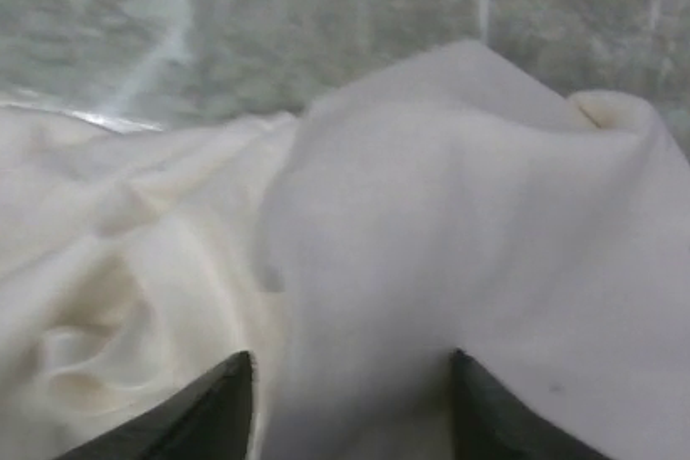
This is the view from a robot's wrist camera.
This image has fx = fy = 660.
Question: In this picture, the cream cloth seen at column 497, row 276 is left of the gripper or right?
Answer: right

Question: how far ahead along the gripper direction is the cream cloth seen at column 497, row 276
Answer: approximately 1.6 cm

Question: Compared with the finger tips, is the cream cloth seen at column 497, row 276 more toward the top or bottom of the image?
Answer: top

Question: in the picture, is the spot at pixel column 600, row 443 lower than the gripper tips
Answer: yes

